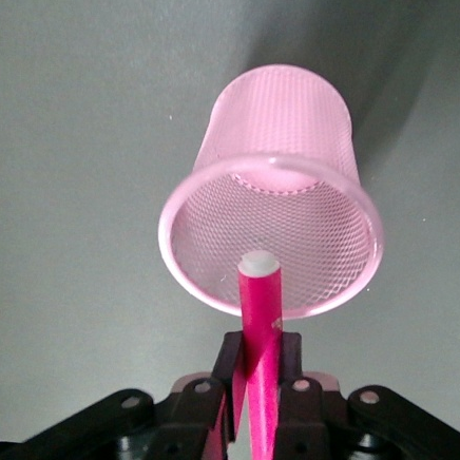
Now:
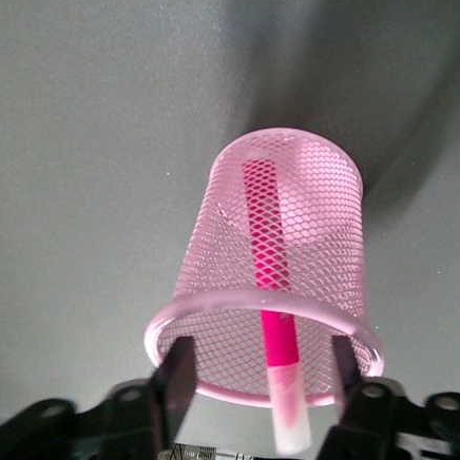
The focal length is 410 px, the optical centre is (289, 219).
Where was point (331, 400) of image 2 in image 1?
[331, 304]
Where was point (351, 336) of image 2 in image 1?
[353, 196]
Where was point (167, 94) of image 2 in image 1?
[174, 32]
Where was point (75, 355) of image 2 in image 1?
[63, 345]
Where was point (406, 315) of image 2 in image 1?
[396, 273]
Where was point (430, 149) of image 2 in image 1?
[411, 82]
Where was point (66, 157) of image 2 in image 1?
[74, 103]
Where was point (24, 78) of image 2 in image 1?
[41, 18]
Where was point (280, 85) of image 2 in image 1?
[276, 20]
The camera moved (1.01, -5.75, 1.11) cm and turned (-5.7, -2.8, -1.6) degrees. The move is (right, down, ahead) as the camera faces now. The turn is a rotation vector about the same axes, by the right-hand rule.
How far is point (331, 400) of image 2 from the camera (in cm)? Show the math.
In image 1: (331, 304)
Lens distortion: small
With the camera's turn undone = (331, 304) rotated by (5.7, 2.8, 1.6) degrees = (349, 264)
Parallax in y = 264 − 400 = -136 px
Pixels from centre = 264 − 219 = 45 px
Depth = (focal length × move down − pixels from centre × move ahead) / parallax = (410 × (-5.75) − 45 × 1.11) / (-136) = (-2357.5 − 49.95) / (-136) = -2407.45 / (-136) = 17.7 cm
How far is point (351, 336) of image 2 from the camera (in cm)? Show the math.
In image 1: (353, 196)
Lens distortion: small
With the camera's turn undone = (353, 196) rotated by (5.7, 2.8, 1.6) degrees = (376, 156)
Parallax in y = 156 − 336 = -180 px
Pixels from centre = 156 − 219 = -63 px
Depth = (focal length × move down − pixels from centre × move ahead) / parallax = (410 × (-5.75) − (-63) × 1.11) / (-180) = (-2357.5 − (-69.93)) / (-180) = -2287.57 / (-180) = 12.7 cm
